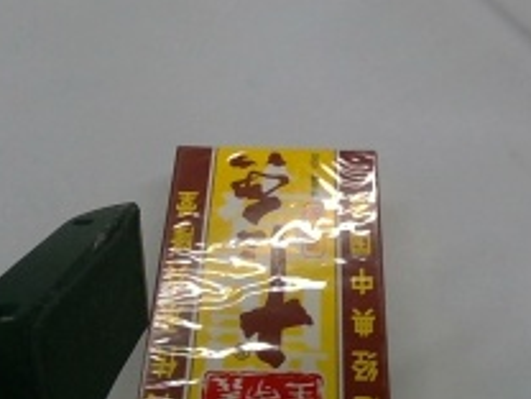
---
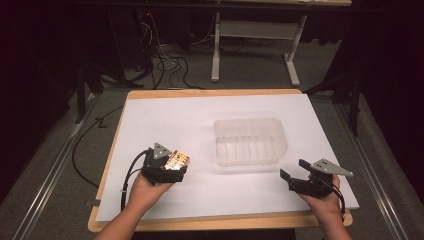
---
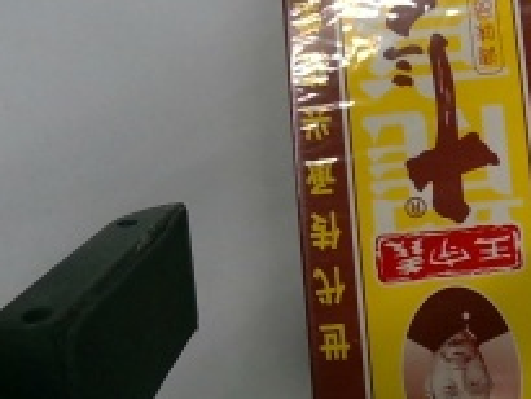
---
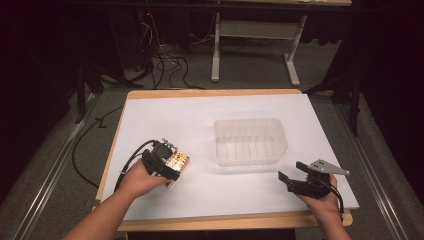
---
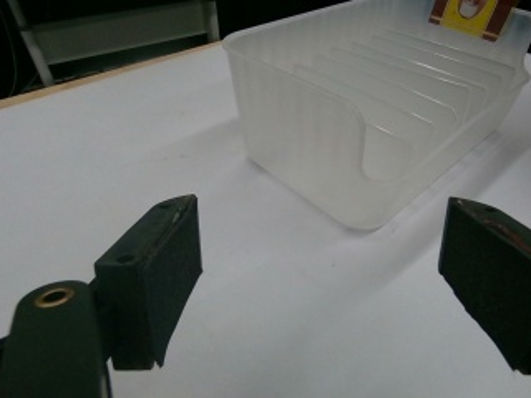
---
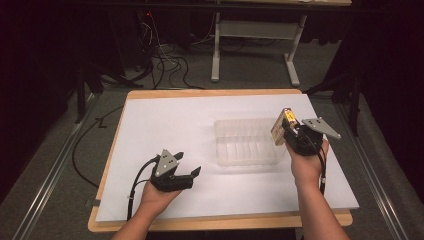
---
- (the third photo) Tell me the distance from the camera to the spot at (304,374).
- About 137 millimeters
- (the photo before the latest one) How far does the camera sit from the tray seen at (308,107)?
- About 199 millimeters
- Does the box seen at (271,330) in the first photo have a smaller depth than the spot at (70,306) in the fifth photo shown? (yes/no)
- No
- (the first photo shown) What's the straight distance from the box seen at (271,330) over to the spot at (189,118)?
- About 93 millimeters
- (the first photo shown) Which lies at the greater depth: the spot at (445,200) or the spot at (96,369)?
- The spot at (445,200)
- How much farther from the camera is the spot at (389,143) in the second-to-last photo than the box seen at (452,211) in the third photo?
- 110 millimeters
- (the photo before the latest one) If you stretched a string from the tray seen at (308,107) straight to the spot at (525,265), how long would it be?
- About 148 millimeters
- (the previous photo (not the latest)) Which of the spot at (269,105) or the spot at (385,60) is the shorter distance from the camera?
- The spot at (269,105)
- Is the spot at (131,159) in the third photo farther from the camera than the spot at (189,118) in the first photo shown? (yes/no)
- No
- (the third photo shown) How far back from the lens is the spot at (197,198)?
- About 147 millimeters
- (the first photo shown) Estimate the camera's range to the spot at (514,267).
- About 168 millimeters
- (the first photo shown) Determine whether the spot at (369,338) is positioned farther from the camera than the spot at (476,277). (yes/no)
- No
